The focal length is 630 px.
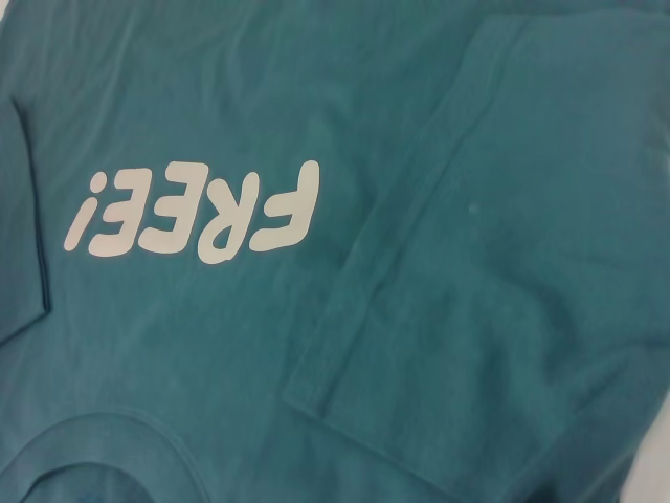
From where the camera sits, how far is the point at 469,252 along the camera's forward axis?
0.240 meters

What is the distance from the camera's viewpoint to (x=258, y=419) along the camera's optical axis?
0.860 ft

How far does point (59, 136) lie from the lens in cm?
40.0

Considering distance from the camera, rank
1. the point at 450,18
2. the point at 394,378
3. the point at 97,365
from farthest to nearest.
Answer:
the point at 97,365
the point at 450,18
the point at 394,378

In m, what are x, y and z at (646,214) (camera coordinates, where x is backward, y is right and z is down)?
(-0.213, 0.101, -0.013)

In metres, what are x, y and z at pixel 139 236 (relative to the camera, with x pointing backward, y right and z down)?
(-0.334, -0.106, -0.009)

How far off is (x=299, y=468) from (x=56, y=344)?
6.57 inches

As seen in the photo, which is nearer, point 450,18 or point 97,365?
point 450,18

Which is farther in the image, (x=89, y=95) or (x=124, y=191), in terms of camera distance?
(x=89, y=95)

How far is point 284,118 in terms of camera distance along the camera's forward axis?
0.312 m

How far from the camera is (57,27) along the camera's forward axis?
17.48 inches

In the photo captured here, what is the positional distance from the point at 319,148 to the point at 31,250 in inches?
7.58

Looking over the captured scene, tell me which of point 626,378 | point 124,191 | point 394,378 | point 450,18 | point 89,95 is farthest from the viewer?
point 89,95

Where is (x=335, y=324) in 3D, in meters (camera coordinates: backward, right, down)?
(-0.259, -0.003, 0.029)

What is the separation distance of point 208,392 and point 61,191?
178mm

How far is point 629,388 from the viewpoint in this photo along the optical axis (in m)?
0.199

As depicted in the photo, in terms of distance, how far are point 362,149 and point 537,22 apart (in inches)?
3.43

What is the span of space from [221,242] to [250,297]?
3.6 centimetres

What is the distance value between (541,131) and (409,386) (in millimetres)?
108

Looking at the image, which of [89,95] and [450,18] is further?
[89,95]

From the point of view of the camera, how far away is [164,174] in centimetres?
34.2

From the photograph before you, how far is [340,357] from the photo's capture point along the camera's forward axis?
253mm

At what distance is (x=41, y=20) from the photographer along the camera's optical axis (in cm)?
45.7
